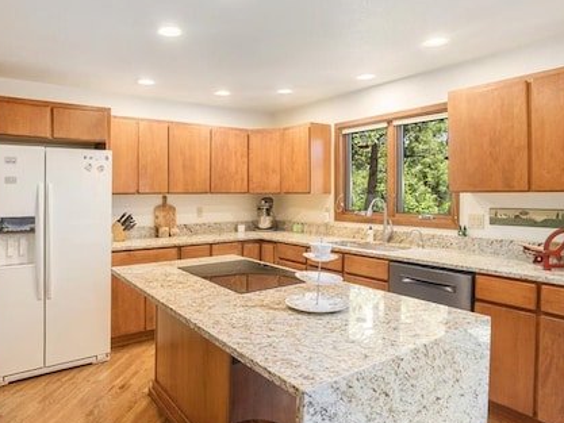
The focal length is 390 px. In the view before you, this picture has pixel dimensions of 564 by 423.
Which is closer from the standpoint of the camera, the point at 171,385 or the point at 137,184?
the point at 171,385

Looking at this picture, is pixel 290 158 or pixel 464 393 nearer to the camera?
pixel 464 393

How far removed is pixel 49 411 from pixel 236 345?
1.99 m

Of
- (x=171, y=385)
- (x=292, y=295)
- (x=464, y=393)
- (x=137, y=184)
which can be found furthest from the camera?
(x=137, y=184)

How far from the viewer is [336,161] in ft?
14.8

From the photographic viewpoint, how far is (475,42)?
9.27 feet

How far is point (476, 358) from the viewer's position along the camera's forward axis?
1.54 meters

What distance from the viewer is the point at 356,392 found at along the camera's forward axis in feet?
3.75

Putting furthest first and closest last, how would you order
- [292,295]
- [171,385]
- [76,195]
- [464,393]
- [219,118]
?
[219,118] → [76,195] → [171,385] → [292,295] → [464,393]

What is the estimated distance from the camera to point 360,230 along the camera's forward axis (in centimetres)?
417

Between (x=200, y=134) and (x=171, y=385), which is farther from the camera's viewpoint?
(x=200, y=134)

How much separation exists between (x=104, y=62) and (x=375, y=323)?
281 cm

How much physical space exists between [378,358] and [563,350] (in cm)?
172

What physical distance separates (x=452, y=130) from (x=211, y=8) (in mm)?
1959

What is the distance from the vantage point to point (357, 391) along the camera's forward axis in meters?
1.15

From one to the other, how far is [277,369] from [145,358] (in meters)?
2.62

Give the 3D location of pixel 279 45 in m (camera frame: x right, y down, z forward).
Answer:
(-0.03, -1.20, 2.77)

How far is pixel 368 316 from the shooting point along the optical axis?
5.44 feet

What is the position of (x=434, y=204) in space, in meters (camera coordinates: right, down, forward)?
(1.34, -0.07, 3.67)

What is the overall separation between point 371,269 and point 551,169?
138 cm

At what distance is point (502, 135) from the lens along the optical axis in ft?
9.19

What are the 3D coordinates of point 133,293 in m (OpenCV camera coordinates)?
(-1.38, 0.76, 3.56)

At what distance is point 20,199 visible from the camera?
9.10 ft
